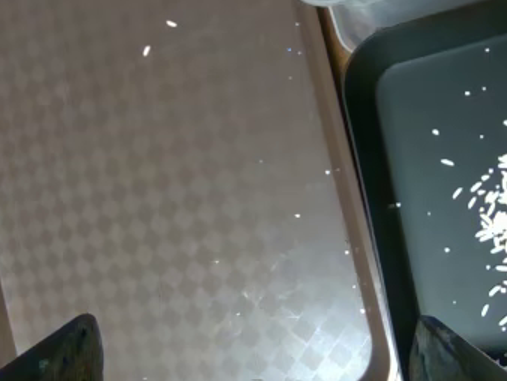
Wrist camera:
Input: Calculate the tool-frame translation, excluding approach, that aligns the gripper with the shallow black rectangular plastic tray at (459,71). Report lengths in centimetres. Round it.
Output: Right by 10 centimetres; up by 2 centimetres.
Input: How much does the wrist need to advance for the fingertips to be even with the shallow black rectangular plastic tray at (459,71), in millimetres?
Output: Roughly 172 millimetres.
